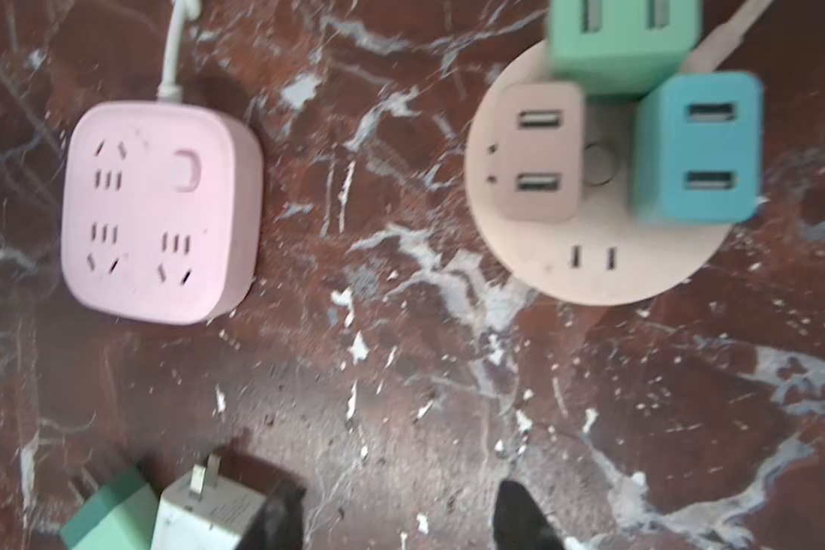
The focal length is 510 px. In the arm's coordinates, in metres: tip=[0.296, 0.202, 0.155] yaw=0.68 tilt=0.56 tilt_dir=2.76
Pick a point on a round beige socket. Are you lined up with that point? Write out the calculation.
Round beige socket: at (598, 258)
Going straight down, the gripper lands at: (479, 337)
Error right in the image ≈ 0.049 m
Error up in the image ≈ 0.036 m
Image right, in the arm's axes = (cos(yaw), sin(yaw)) = (cos(0.68), sin(0.68)) = (0.778, 0.629)
Image up, in the arm's axes = (-sin(yaw), cos(yaw)) = (-0.629, 0.778)
Move = error right × image right + error up × image up = 0.049 × (0.778, 0.629) + 0.036 × (-0.629, 0.778) = (0.015, 0.059) m
Goal = tip + move = (0.296, 0.202) + (0.015, 0.059) = (0.311, 0.261) m
Length of the move = √(0.015² + 0.059²) = 0.061 m
Lined up (within 0.02 m)? 0.061 ≥ 0.02, so no
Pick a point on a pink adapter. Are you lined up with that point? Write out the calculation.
Pink adapter: at (163, 167)
Going straight down, the gripper lands at: (479, 337)
Error right in the image ≈ -0.146 m
Error up in the image ≈ 0.074 m
Image right, in the arm's axes = (cos(yaw), sin(yaw)) = (cos(0.68), sin(0.68)) = (0.778, 0.629)
Image up, in the arm's axes = (-sin(yaw), cos(yaw)) = (-0.629, 0.778)
Move = error right × image right + error up × image up = -0.146 × (0.778, 0.629) + 0.074 × (-0.629, 0.778) = (-0.160, -0.034) m
Goal = tip + move = (0.296, 0.202) + (-0.160, -0.034) = (0.136, 0.168) m
Length of the move = √((-0.160)² + (-0.034)²) = 0.164 m
Lined up (within 0.02 m)? 0.164 ≥ 0.02, so no
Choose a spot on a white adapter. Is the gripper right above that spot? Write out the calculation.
White adapter: at (208, 506)
Going straight down, the gripper lands at: (479, 337)
Error right in the image ≈ -0.128 m
Error up in the image ≈ -0.078 m
Image right, in the arm's axes = (cos(yaw), sin(yaw)) = (cos(0.68), sin(0.68)) = (0.778, 0.629)
Image up, in the arm's axes = (-sin(yaw), cos(yaw)) = (-0.629, 0.778)
Move = error right × image right + error up × image up = -0.128 × (0.778, 0.629) + (-0.078) × (-0.629, 0.778) = (-0.051, -0.141) m
Goal = tip + move = (0.296, 0.202) + (-0.051, -0.141) = (0.245, 0.061) m
Length of the move = √((-0.051)² + (-0.141)²) = 0.150 m
Lined up (within 0.02 m)? 0.150 ≥ 0.02, so no
